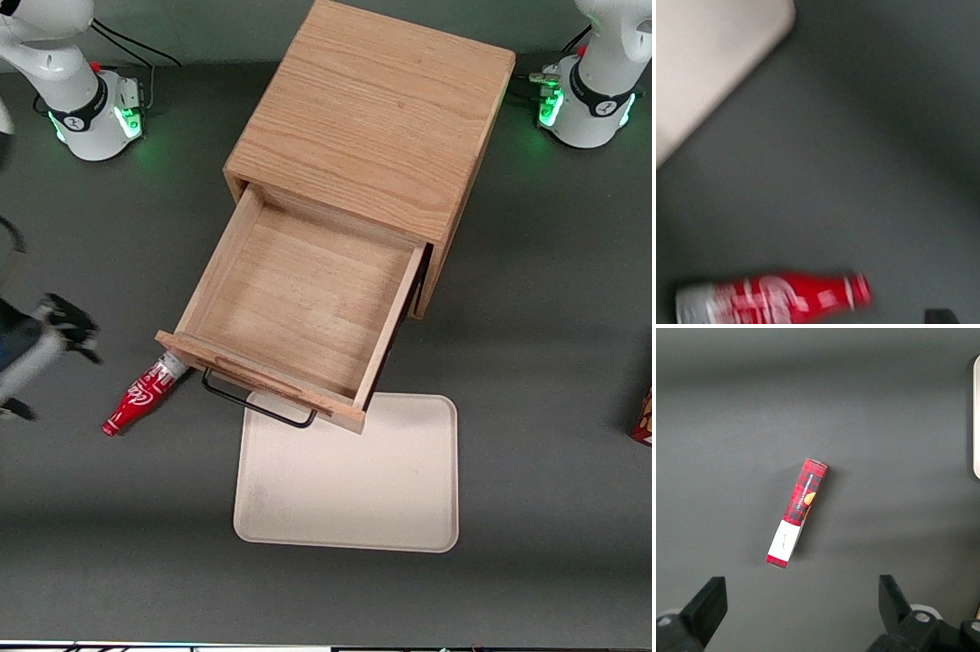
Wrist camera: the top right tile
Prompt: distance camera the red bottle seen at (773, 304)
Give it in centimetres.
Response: 53.8 centimetres

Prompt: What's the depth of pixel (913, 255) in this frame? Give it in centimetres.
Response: 58.5 centimetres

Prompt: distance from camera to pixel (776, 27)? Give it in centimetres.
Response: 58.5 centimetres

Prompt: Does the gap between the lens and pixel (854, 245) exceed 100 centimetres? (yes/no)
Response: no

